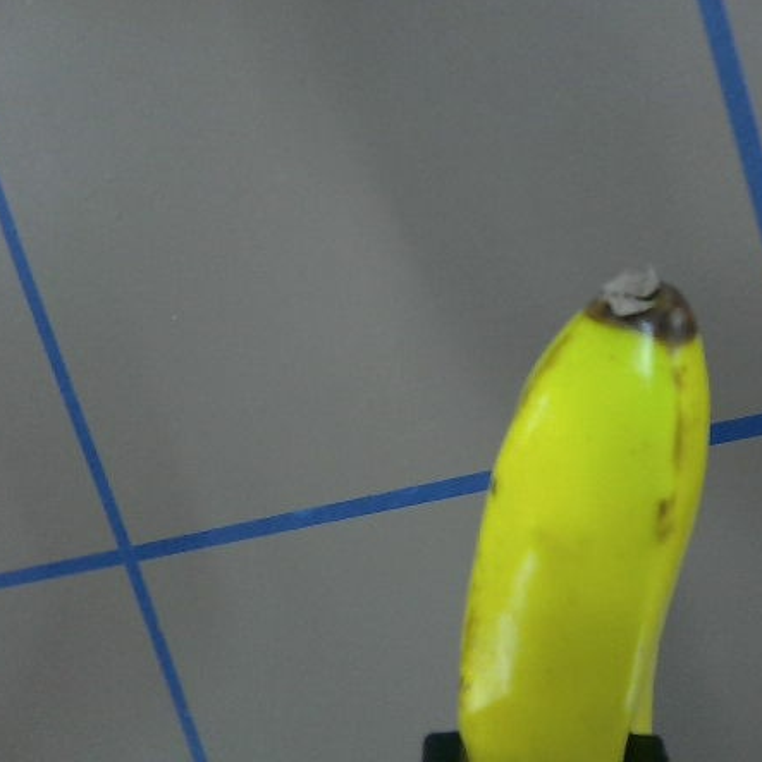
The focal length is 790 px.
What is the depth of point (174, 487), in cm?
45.7
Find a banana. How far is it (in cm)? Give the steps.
Pixel: (601, 465)
Endpoints: (488, 499), (686, 541)
Apparent span = sqrt((686 - 488)^2 + (541 - 499)^2) = 202 px
Actual span ≈ 3.5 cm
Distance = focal length * actual span / apparent span = 790 * 3.5 / 202 = 13.7 cm
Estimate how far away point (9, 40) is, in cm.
43.8
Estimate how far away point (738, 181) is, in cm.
34.4
